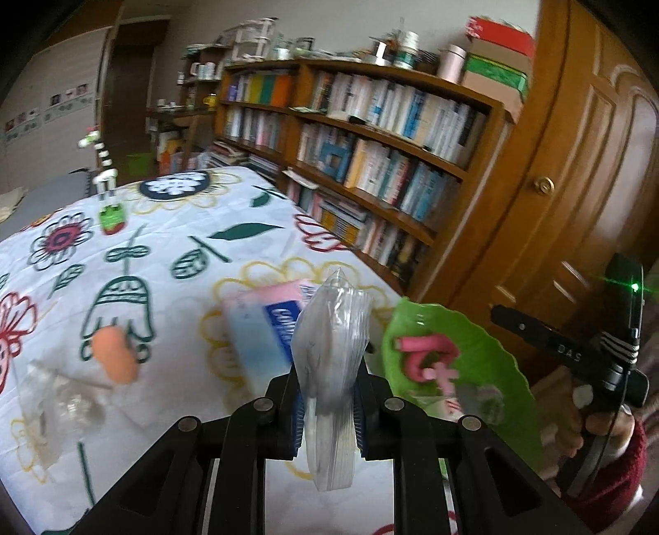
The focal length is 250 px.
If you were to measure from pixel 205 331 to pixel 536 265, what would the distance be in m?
1.034

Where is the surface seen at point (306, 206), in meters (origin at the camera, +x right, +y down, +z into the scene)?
(-0.122, -0.413, 1.203)

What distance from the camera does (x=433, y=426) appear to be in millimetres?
70

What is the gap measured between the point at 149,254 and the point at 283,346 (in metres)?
0.235

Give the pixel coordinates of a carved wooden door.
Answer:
(577, 173)

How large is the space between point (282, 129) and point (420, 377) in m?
1.291

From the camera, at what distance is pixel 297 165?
105.0 cm

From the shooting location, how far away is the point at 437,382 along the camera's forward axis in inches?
8.90

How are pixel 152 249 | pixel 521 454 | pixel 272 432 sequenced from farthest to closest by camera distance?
pixel 152 249 → pixel 521 454 → pixel 272 432

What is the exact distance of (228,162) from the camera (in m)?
1.326

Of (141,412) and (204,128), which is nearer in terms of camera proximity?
(141,412)

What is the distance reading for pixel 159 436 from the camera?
0.142m

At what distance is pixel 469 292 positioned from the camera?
96.8cm

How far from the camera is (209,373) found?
0.197 m

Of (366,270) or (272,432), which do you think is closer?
(272,432)

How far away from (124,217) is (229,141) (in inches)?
53.01

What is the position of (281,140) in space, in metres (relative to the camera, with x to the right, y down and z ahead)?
(-0.254, -0.755, 1.105)

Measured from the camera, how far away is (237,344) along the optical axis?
0.178m
